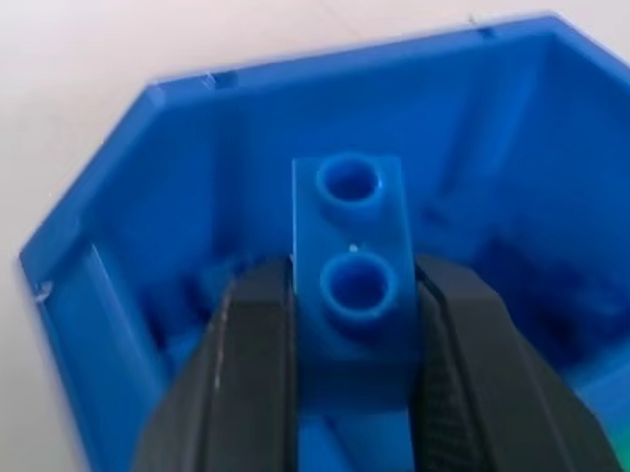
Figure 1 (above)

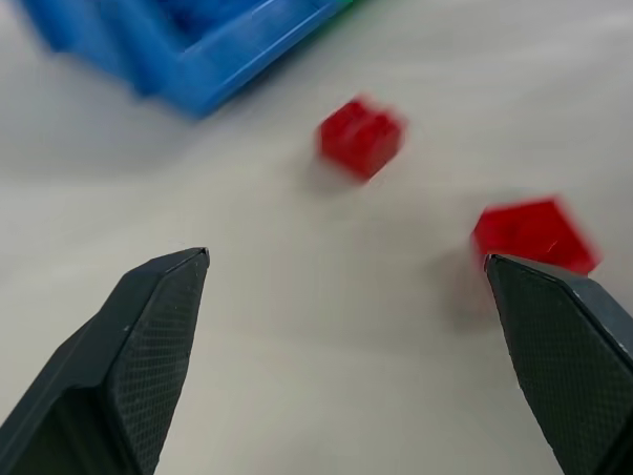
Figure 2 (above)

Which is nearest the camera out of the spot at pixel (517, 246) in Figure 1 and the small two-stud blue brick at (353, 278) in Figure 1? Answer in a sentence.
The small two-stud blue brick at (353, 278) in Figure 1 is closer to the camera.

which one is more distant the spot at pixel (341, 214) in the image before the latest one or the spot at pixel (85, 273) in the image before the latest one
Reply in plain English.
The spot at pixel (85, 273) in the image before the latest one, by depth.

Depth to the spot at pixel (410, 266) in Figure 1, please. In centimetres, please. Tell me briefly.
8.6 centimeters from the camera.

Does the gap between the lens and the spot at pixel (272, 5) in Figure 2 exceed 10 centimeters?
Yes.

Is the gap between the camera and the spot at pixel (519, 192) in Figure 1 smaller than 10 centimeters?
No.

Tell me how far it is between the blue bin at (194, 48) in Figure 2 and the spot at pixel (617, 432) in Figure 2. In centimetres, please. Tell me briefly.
Around 20.8 centimeters.

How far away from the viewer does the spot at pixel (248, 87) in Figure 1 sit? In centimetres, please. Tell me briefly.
16.9 centimeters or so.

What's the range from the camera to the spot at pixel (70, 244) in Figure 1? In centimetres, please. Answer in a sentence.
It's roughly 15.3 centimeters from the lens.

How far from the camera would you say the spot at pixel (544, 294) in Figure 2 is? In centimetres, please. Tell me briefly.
7.7 centimeters from the camera.

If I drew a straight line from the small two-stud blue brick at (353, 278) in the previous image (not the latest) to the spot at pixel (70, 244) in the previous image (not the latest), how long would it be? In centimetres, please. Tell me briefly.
Around 9.2 centimeters.

